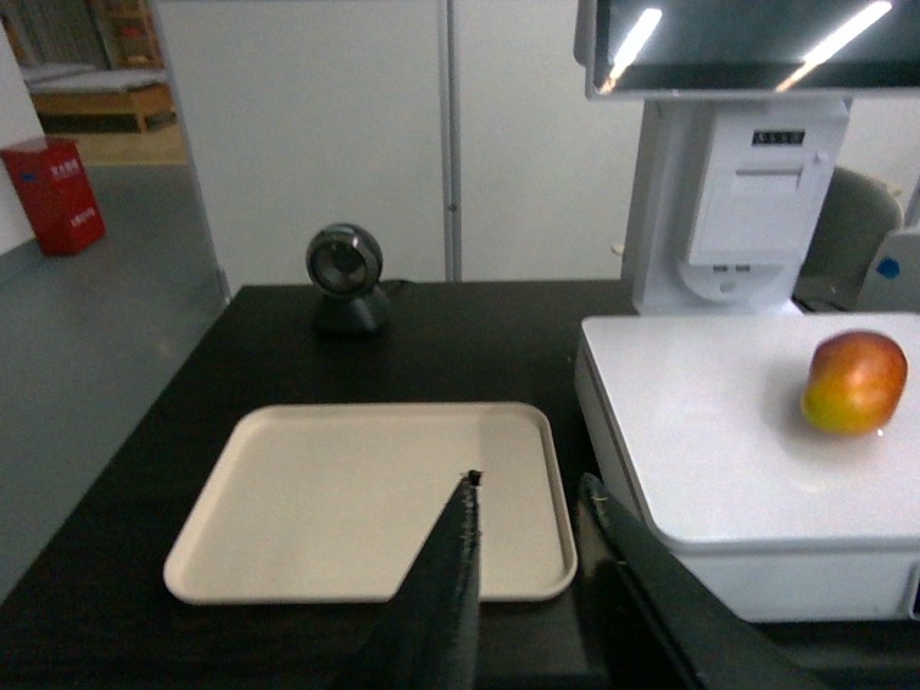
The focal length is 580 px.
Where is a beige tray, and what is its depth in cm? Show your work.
Position in the image: (324, 496)
Edge pixels: (195, 504), (563, 501)
Span in pixels = √((563 − 195)² + (504 − 501)²) = 368 px
Real span ≈ 30.0 cm
Depth = focal length × real span ÷ span in pixels = 580 × 30.0 ÷ 368 = 47.3 cm
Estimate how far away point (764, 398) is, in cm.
46.0
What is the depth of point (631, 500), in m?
0.397
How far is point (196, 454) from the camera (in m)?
0.542
